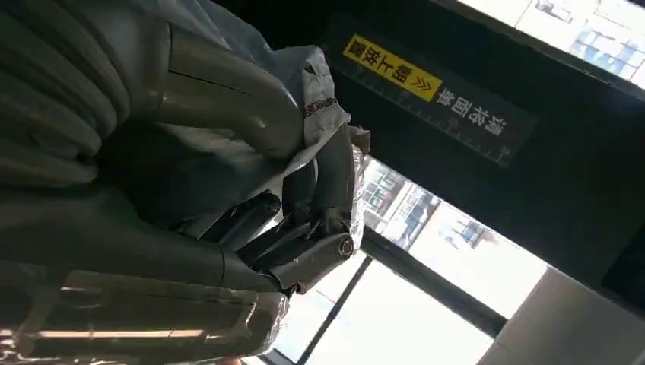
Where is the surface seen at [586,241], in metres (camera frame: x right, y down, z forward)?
(0.204, 0.044, 0.252)

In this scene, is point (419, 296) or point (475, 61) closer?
point (475, 61)

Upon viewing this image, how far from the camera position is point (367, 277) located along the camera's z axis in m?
2.668

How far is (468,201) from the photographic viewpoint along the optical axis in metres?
0.272

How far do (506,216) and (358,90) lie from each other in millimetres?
165

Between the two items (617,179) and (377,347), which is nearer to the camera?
(617,179)

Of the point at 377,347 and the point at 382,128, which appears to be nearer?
the point at 382,128

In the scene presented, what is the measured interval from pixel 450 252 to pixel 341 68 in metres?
2.531

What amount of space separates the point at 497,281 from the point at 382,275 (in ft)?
2.799

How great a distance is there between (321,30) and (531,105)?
0.195 m

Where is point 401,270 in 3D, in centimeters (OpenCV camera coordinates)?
(61.1, 66.9, 257.9)

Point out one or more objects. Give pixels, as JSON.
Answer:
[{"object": "bag", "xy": [316, 113]}]

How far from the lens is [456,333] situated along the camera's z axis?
249.2 centimetres

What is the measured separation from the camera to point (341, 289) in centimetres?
270.6

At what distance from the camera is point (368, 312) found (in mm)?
2664

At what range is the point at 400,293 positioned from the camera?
2.604 meters

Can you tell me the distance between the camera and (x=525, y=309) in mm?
2239

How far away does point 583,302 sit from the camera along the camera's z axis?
214.1cm
